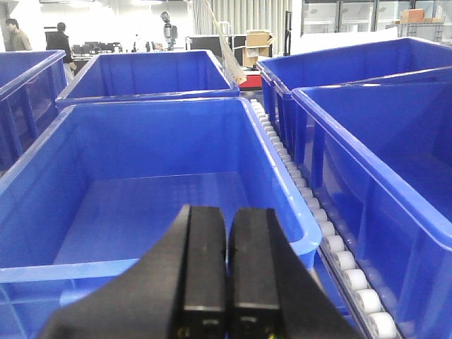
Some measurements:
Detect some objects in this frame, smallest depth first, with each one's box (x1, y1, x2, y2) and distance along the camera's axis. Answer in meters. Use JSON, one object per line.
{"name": "blue plastic bin", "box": [293, 83, 452, 339], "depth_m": 0.411}
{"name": "blue plastic bin", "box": [0, 98, 321, 338], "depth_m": 0.671}
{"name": "blue plastic bin", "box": [0, 51, 66, 172], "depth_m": 0.838}
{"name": "blue plastic bin", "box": [257, 37, 452, 156], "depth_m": 1.004}
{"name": "blue plastic bin", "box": [56, 51, 239, 110], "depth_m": 1.047}

